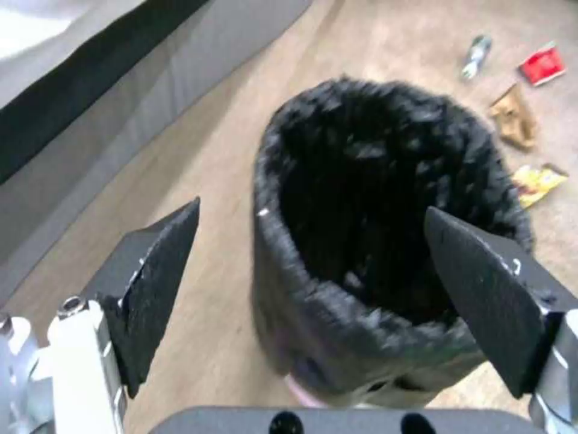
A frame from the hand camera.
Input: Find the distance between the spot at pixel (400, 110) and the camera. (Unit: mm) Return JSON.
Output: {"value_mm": 354}
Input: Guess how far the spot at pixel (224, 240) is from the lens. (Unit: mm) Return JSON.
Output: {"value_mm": 553}
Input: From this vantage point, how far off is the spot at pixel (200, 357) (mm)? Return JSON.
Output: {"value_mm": 440}
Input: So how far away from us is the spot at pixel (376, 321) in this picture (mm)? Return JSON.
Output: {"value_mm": 200}
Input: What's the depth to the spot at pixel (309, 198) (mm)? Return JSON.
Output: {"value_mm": 406}
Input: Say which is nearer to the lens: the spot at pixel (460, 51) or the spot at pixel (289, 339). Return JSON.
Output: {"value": "spot at pixel (289, 339)"}
